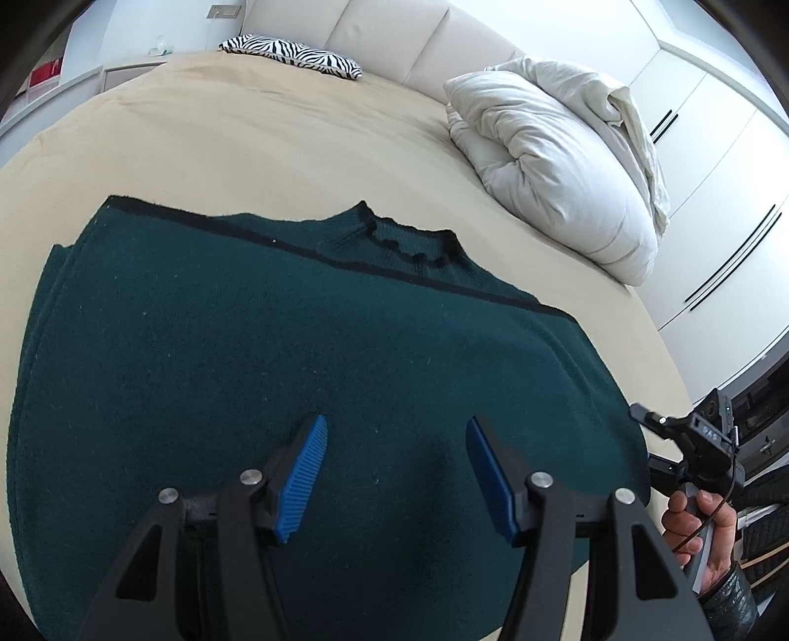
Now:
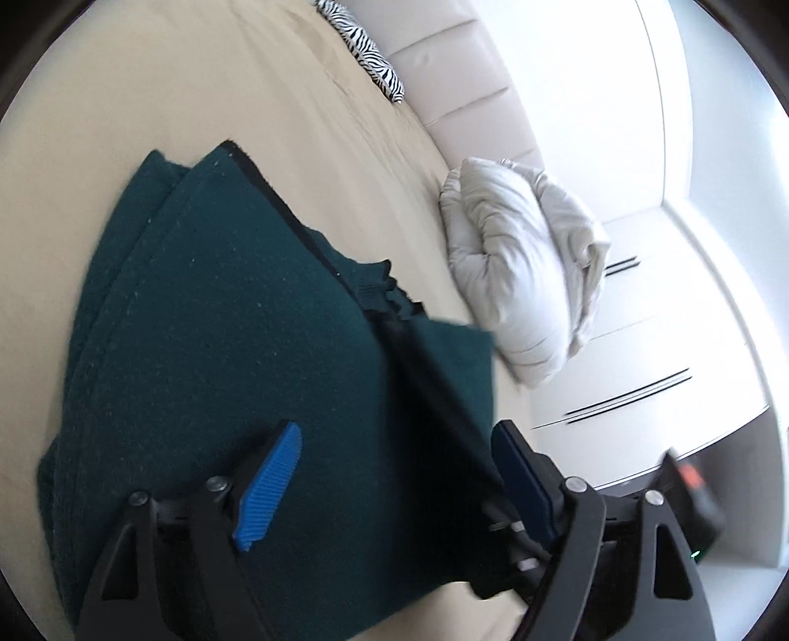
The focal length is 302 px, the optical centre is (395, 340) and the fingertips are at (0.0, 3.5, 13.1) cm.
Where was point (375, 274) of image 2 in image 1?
[346, 223]
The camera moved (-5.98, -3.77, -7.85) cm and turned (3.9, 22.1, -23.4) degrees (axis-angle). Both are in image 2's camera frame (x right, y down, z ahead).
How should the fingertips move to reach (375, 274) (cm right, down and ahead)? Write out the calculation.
Match in image 1: (346, 223)
Lens distortion: small
With the camera's turn undone = (346, 223) rotated by (-3.9, -22.1, 23.4) degrees = (273, 199)
Parallax in x = 273 - 375 = -102 px
Pixels from centre = 273 - 395 = -122 px
Depth = (focal length × move right - pixels from centre × move ahead) / parallax = (302 × (-5.98) - (-122) × (-7.85)) / (-102) = (-1805.96 - 957.7) / (-102) = -2763.66 / (-102) = 27.1 cm
Right of the camera ≈ -1.9 cm
Down from the camera ≈ -6.1 cm
Offset = (right, down, depth) - fingertips = (-1.9, -6.1, 27.1) - (0.0, 3.5, 13.1) = (-1.9, -9.6, 14.0) cm
Between the fingers? no
